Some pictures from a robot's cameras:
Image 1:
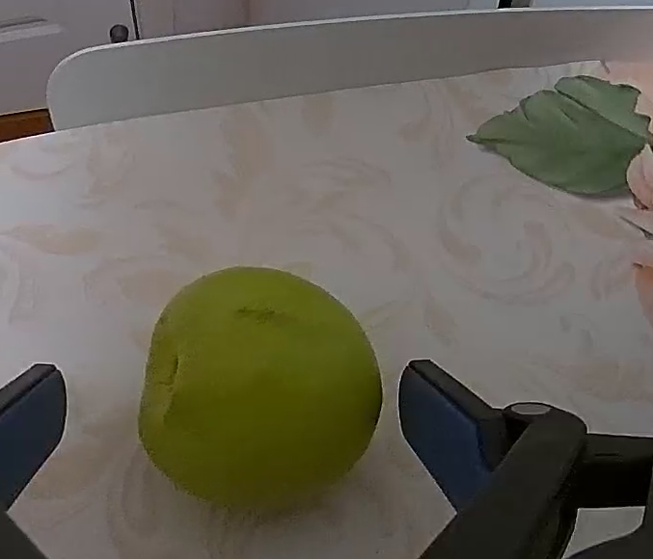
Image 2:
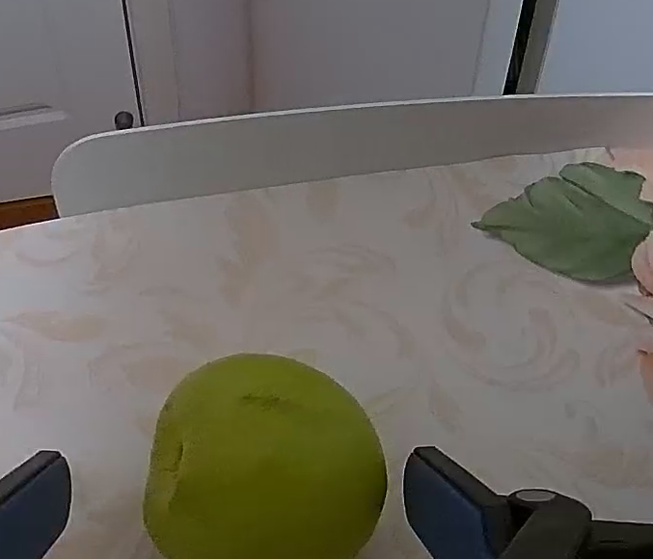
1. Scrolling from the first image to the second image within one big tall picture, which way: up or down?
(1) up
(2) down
(1) up
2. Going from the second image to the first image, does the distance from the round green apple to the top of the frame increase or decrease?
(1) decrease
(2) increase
(1) decrease
